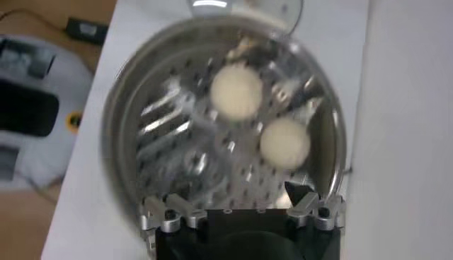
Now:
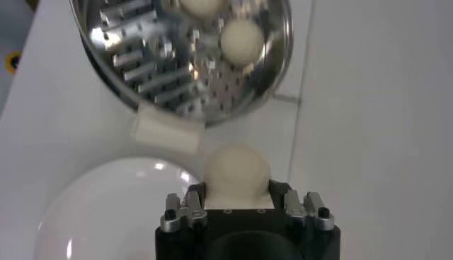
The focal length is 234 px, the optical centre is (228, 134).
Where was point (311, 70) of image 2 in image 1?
[365, 132]
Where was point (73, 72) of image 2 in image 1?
hidden
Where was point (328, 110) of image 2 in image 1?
[388, 189]
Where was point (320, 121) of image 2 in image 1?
[379, 200]
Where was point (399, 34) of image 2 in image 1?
out of view
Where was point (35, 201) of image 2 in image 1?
out of view
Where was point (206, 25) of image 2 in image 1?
[244, 128]
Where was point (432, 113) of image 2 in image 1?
out of view
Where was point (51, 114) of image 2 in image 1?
[95, 210]
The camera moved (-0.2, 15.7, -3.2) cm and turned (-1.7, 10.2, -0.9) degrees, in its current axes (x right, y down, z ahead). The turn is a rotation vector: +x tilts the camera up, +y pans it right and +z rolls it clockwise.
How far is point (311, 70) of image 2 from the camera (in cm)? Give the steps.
Same point in image 1: (365, 132)
Lens distortion: small
Corrected for the turn = (365, 132) rotated by (1.7, -10.2, 0.9) degrees = (314, 127)
Disparity in y = 127 - 70 = 57 px
Pixels from centre = 127 - 134 = -7 px
Depth = (focal length * move down - pixels from centre * move ahead) / disparity = (234 * 15.7 - (-7) * (-3.2)) / 57 = (3673.8 - 22.4) / 57 = 3651.4 / 57 = 64.1 cm
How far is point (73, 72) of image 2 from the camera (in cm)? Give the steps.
Same point in image 1: hidden, so can't triangulate
Depth: about 42.8 cm
